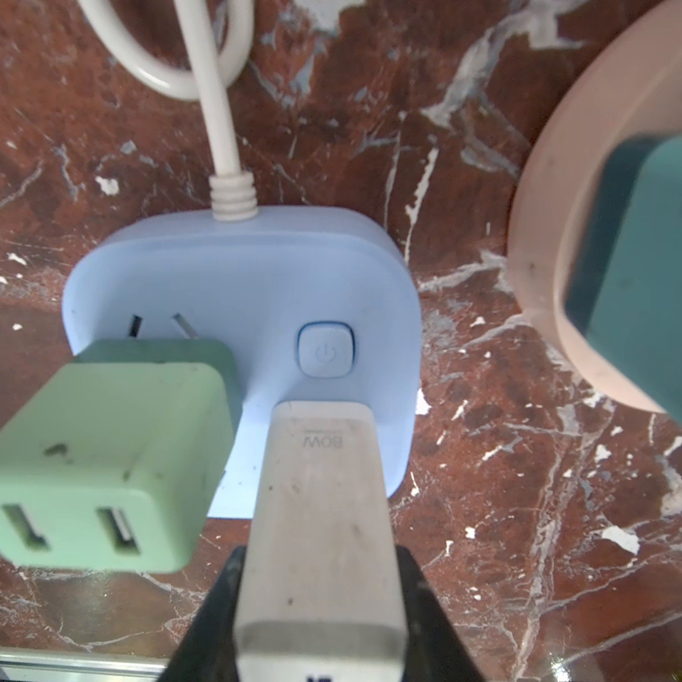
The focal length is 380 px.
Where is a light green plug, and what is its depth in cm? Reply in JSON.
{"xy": [87, 489], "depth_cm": 6.5}
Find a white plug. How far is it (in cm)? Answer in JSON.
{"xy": [319, 621], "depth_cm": 6.5}
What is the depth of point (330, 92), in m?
0.102
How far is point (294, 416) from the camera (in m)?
0.105
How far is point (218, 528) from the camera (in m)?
0.192
